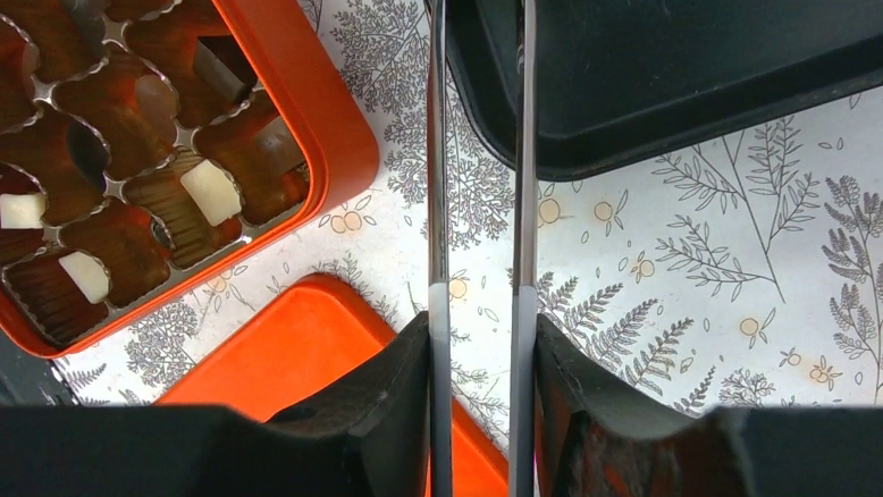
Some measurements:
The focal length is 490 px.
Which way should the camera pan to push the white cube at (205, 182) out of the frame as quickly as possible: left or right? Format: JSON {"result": "right"}
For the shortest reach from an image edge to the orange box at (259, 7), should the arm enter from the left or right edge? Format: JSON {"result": "left"}
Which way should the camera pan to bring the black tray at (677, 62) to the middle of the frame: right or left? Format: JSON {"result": "right"}
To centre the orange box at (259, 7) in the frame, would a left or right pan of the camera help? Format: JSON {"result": "left"}
